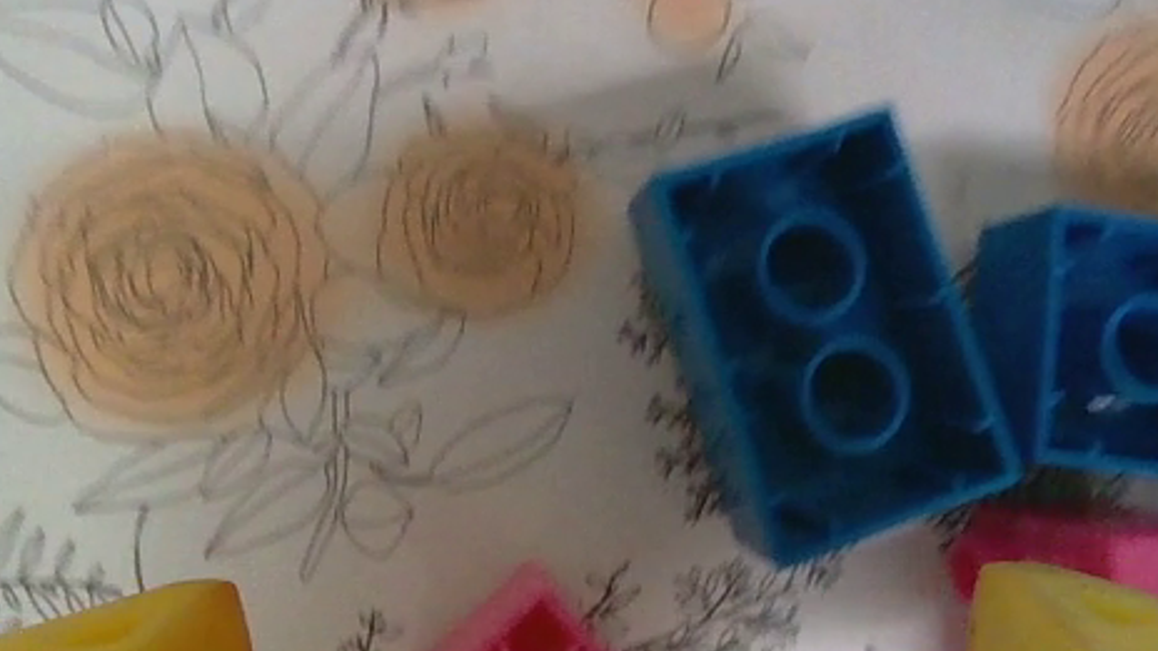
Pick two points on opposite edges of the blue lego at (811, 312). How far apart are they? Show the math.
Actual span ≈ 4.7 cm
Opposite edges: (751, 151), (891, 528)
Span in pixels = √((891 − 751)² + (528 − 151)²) = 402 px
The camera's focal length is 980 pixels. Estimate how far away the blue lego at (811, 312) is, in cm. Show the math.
Distance from the camera = focal length × actual span ÷ span in pixels = 980 × 4.7 ÷ 402 = 11.5 cm
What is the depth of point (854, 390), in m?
0.120
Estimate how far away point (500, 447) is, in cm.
13.1
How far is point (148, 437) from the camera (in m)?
0.125
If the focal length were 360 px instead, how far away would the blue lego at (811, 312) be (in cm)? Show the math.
Distance from the camera = focal length × actual span ÷ span in pixels = 360 × 4.7 ÷ 402 = 4.2 cm
